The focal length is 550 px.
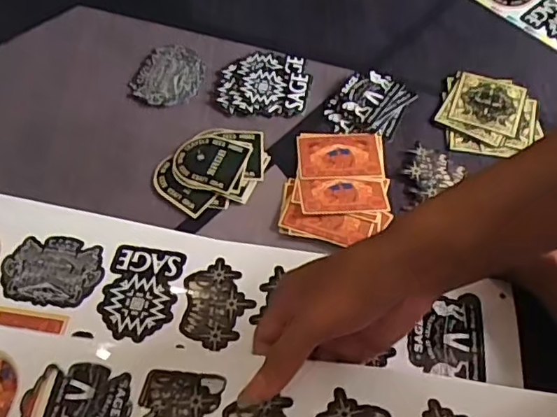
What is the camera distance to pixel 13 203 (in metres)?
0.468

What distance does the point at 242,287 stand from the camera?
1.400 feet

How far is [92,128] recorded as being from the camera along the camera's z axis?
1.794ft

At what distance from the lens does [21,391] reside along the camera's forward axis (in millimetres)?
382

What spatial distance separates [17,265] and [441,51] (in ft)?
1.557

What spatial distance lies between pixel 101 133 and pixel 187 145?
0.089m

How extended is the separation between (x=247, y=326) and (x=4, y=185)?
0.264m

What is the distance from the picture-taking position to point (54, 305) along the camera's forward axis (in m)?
0.415

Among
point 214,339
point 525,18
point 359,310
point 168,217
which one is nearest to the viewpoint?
point 359,310

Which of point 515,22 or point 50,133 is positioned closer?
point 50,133

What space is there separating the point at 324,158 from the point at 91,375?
0.919 feet

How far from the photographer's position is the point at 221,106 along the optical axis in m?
0.564

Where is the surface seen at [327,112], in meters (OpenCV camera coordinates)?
(0.050, -0.097, 0.560)

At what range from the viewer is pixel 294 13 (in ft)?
2.069

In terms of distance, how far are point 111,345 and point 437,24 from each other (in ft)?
1.627

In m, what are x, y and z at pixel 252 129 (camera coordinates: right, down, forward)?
(-0.026, -0.078, 0.547)

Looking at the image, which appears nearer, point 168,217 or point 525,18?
point 168,217

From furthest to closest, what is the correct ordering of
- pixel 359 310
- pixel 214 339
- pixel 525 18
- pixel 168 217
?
1. pixel 525 18
2. pixel 168 217
3. pixel 214 339
4. pixel 359 310

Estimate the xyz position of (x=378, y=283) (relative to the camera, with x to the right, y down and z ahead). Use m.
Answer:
(0.058, 0.043, 0.321)

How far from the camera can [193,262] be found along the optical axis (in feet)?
1.439

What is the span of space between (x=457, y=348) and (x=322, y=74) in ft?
1.051

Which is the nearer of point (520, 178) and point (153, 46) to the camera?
point (520, 178)

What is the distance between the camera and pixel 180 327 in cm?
40.8
